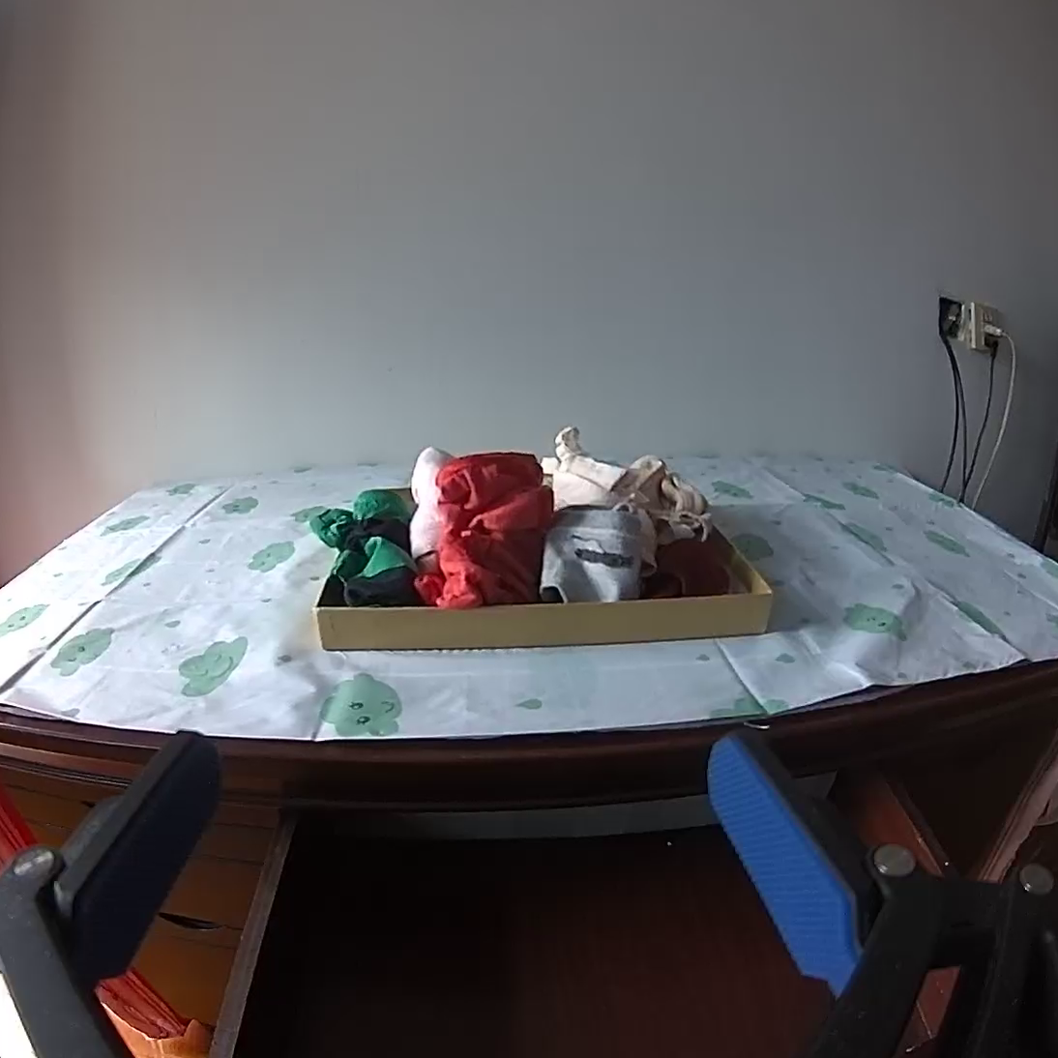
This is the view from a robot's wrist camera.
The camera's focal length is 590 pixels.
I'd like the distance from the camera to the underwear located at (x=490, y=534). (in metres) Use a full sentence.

The underwear located at (x=490, y=534) sits 0.395 m from the camera.

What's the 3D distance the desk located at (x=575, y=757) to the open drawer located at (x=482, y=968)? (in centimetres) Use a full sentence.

distance from the desk located at (x=575, y=757) to the open drawer located at (x=482, y=968) is roughly 15.9 cm

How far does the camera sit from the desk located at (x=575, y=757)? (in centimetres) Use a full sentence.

In camera coordinates, the desk located at (x=575, y=757) has a depth of 28.9 cm.

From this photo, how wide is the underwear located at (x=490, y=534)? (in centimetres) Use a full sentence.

The underwear located at (x=490, y=534) measures 7.4 cm across.

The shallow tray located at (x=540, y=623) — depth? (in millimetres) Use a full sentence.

Seen from the camera, the shallow tray located at (x=540, y=623) lies at a depth of 369 mm.

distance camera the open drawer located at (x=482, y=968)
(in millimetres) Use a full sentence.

The range from the camera to the open drawer located at (x=482, y=968) is 307 mm.

